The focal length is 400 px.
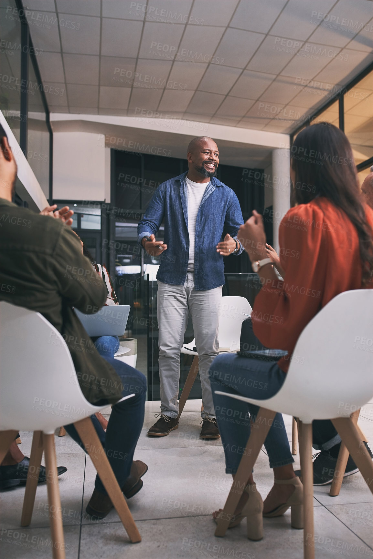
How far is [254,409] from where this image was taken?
4.43ft

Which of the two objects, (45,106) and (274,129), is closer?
(45,106)

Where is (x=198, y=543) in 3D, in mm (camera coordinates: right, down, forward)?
(35, 781, 1191)

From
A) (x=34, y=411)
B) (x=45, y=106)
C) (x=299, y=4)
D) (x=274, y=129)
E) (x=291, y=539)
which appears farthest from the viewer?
(x=274, y=129)

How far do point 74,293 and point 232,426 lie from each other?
0.64 meters

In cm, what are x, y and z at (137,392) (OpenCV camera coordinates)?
(-16, 36, 128)

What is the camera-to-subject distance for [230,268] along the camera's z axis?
9.18 metres

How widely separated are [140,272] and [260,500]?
6.94 meters

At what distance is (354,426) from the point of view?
1.15 m

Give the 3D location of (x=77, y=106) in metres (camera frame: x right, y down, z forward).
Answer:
(-1.75, -2.78, 6.49)

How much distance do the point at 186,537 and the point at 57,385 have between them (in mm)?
654

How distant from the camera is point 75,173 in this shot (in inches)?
283

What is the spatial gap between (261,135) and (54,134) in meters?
3.75

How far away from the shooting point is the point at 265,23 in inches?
184

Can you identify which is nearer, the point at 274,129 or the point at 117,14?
the point at 117,14

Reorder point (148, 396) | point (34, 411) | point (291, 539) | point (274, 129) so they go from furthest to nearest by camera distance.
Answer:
point (274, 129)
point (148, 396)
point (291, 539)
point (34, 411)

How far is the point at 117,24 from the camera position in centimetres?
467

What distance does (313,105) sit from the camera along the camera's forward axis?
6465 millimetres

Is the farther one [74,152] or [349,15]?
[74,152]

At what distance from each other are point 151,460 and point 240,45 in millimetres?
4983

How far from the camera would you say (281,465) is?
1269mm

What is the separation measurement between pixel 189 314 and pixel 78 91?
4.91m

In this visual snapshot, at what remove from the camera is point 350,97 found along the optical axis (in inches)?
232
